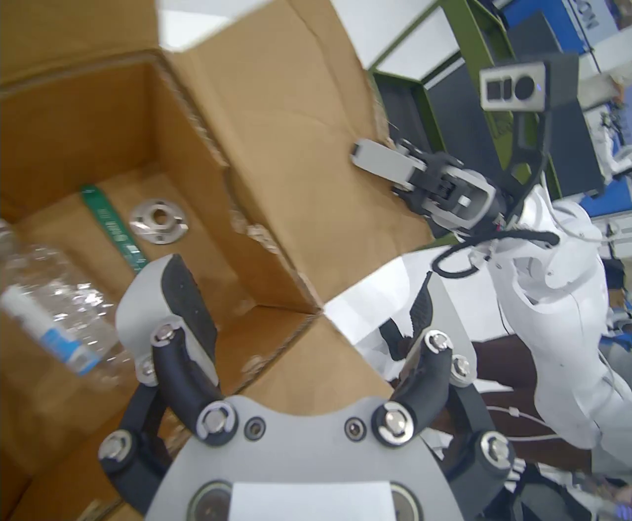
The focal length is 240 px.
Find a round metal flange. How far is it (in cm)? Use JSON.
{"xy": [159, 221], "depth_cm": 28.2}
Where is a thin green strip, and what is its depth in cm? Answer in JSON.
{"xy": [116, 224], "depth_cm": 25.7}
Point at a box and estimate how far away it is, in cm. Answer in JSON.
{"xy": [74, 123], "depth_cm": 17.2}
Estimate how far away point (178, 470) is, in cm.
5.2
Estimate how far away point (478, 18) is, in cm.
63.9
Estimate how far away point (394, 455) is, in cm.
5.4
